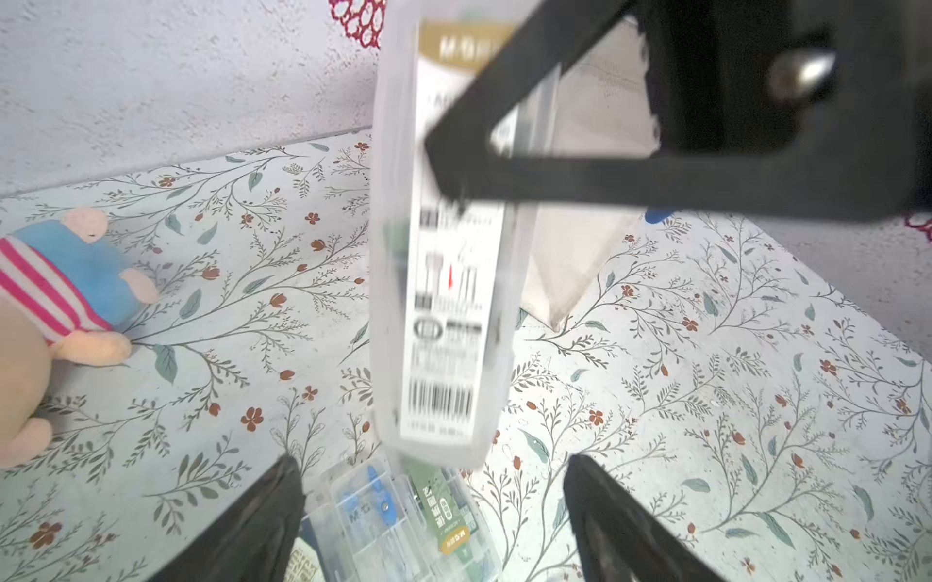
(1) After rotating the image a quarter turn to the right, would the gold label at (x=461, y=45) sit below or above the plush doll at (x=73, y=287)?
A) below B) above
Solution: A
(2) If the wrist turned the camera away from the plush doll at (x=73, y=287), would it be turning left or right?
A) left B) right
Solution: B
(3) With depth measured from the camera, does `depth(the plush doll at (x=73, y=287)) > depth(the gold label at (x=461, y=45))` hold?
A) yes B) no
Solution: A
